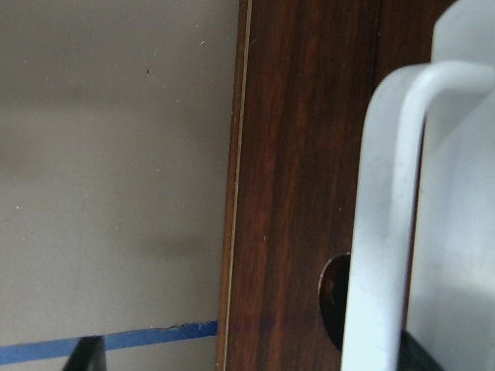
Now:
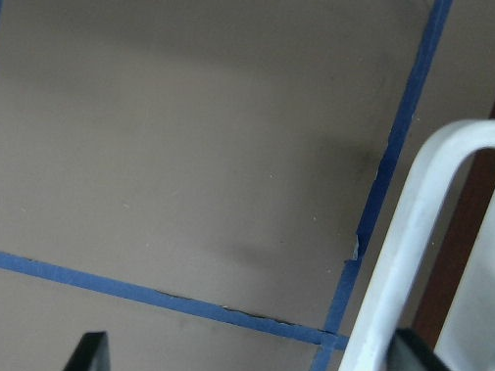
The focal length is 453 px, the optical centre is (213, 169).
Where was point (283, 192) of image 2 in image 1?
out of view
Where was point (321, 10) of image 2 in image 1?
out of view
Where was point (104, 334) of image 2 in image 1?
on the gripper
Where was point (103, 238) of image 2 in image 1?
out of view
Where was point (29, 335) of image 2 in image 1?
out of view
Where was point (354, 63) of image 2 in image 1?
out of view
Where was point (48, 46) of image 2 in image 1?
out of view
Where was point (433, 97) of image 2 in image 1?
out of view
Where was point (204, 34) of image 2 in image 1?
out of view
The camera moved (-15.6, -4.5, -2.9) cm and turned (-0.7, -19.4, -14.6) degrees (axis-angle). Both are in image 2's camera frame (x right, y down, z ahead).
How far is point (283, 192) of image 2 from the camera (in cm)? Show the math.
Match in image 1: out of view, so can't triangulate
Depth by eye ≈ 27.1 cm
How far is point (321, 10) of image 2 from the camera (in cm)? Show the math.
Match in image 1: out of view, so can't triangulate
Depth by eye ≈ 25.3 cm
